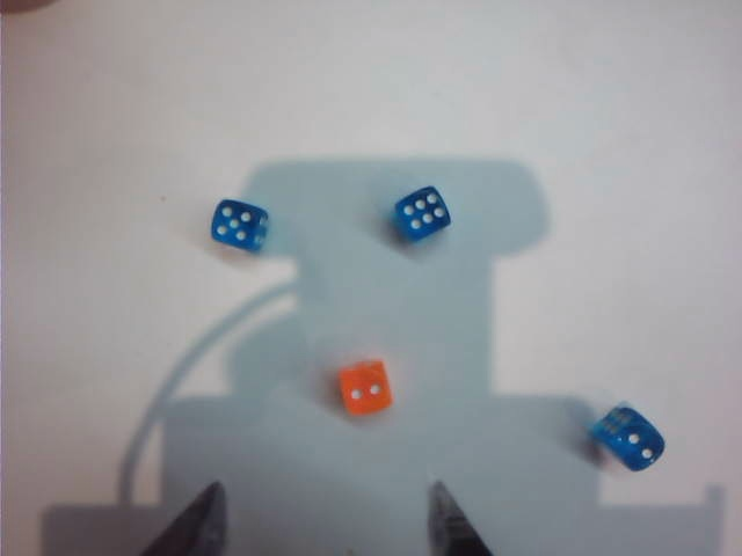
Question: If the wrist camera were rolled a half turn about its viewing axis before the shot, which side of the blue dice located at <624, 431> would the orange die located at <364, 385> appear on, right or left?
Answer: right

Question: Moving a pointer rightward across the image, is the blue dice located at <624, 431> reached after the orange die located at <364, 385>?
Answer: yes

